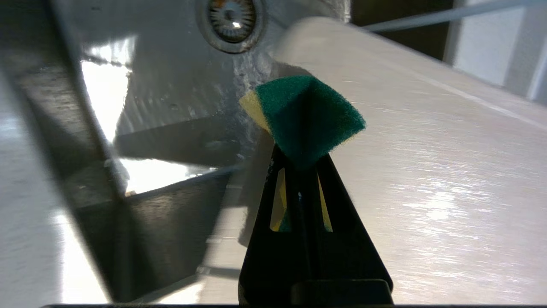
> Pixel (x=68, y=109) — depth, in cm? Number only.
39.1
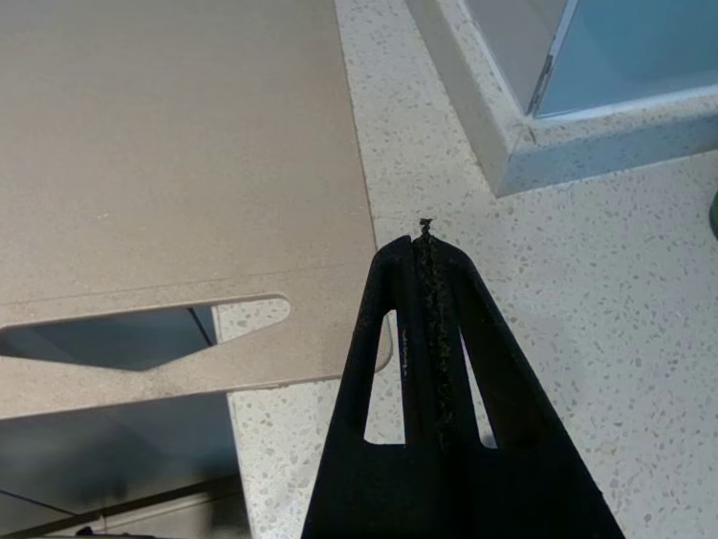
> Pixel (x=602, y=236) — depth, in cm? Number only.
34.9
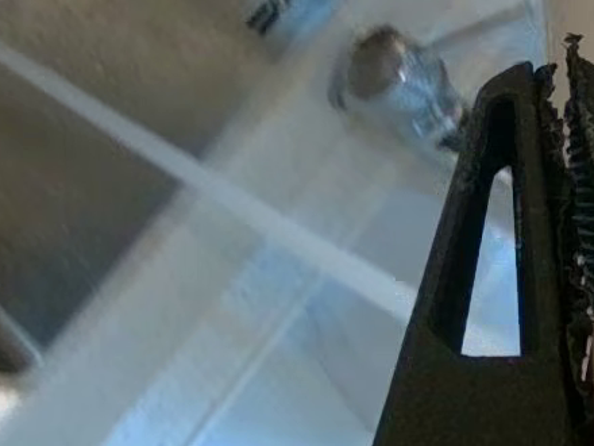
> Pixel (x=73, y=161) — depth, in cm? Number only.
54.5
